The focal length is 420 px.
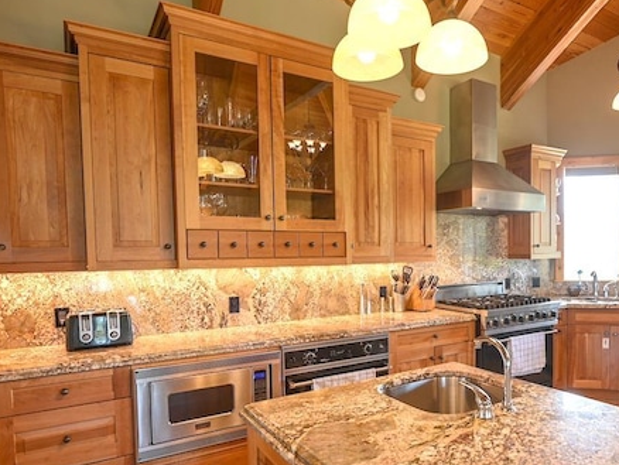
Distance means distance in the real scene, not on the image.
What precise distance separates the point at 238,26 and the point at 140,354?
1.93m

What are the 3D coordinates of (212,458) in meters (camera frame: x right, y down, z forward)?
(-0.52, 1.24, 2.40)

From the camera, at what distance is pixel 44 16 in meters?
2.62

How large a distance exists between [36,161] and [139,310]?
101 cm

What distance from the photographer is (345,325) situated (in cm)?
291

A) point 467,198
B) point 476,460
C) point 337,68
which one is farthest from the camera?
point 467,198

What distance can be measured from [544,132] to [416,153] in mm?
2189

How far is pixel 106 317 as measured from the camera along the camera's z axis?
2466 millimetres

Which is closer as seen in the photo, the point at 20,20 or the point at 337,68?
the point at 337,68

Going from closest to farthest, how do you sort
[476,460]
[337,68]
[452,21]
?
[476,460] → [452,21] → [337,68]

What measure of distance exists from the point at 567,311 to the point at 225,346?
3294 millimetres

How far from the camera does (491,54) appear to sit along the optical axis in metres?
4.33

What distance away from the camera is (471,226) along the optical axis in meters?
4.09

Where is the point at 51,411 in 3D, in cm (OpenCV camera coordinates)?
(-117, 83, 209)

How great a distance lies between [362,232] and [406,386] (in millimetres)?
1609

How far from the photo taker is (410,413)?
1.31 meters

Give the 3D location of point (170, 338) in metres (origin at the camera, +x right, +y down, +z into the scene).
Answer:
(-0.83, 0.65, 2.68)

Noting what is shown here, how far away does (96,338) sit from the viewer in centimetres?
244

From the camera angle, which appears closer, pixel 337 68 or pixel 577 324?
pixel 337 68

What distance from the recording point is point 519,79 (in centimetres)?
417

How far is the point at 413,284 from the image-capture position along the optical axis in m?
3.52

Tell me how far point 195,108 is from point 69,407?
167cm

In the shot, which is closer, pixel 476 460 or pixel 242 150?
pixel 476 460
